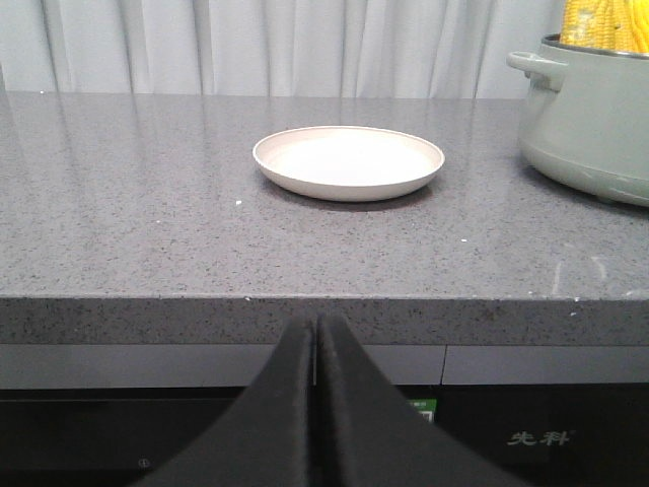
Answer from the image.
If you faced the camera, which of your ears, right or left, would be farther from the pot at 584,121? -> Right.
Suppose you trimmed away the left half of the picture. Would most of the pot at 584,121 remain? -> Yes.
